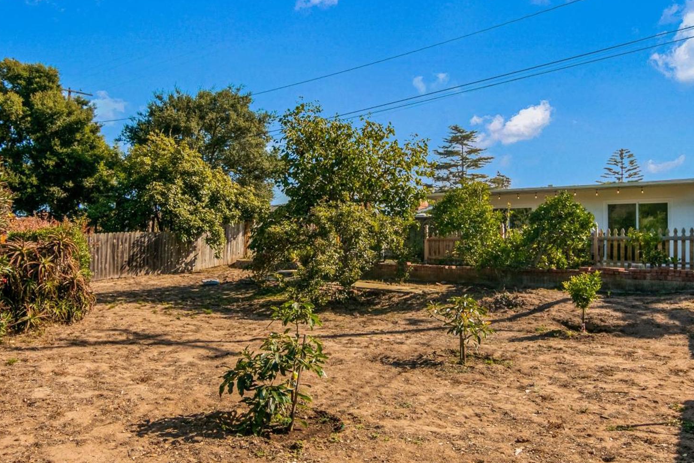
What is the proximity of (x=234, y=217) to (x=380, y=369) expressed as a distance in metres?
14.7

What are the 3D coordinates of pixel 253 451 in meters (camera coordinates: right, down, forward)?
(-0.72, 1.68, 3.76)

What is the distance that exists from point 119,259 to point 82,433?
43.8ft

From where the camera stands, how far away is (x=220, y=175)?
20.1 m

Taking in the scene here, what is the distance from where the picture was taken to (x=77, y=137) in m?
23.2

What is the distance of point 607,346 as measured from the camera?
7719 mm

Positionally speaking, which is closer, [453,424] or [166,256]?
[453,424]

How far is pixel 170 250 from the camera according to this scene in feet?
60.1

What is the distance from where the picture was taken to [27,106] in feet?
77.1

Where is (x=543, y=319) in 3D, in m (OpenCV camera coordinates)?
(3.57, 1.61, 9.40)

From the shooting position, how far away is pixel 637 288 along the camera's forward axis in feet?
37.6

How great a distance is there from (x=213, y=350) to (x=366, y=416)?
11.0 feet

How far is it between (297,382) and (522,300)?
7.29 meters

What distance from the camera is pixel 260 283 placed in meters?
12.0

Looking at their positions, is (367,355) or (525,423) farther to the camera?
(367,355)

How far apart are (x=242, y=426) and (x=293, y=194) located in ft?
27.7

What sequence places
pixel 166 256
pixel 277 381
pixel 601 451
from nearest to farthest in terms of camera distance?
pixel 601 451
pixel 277 381
pixel 166 256

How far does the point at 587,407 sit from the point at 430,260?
10597mm

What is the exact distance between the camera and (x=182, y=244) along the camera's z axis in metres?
18.8

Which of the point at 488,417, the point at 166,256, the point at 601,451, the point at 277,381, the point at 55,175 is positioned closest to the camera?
the point at 601,451

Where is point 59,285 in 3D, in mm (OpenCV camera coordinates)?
(-4990, 942, 8374)

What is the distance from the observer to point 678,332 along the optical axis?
837 centimetres
